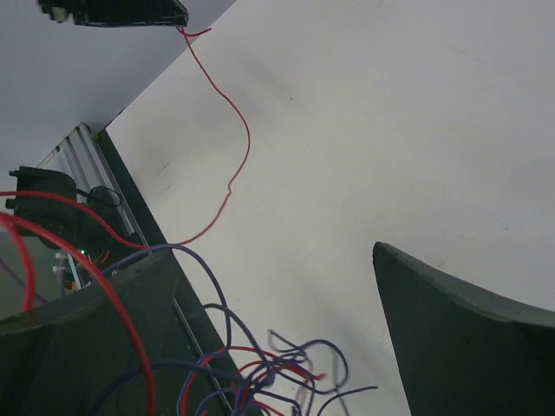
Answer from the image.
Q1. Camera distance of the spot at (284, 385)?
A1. 34.3 centimeters

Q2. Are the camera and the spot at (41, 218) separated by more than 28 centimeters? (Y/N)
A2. Y

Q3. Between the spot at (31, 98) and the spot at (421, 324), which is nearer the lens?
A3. the spot at (421, 324)

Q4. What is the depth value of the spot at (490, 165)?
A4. 34.1 centimeters

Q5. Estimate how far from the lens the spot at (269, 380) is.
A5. 35.1 centimeters

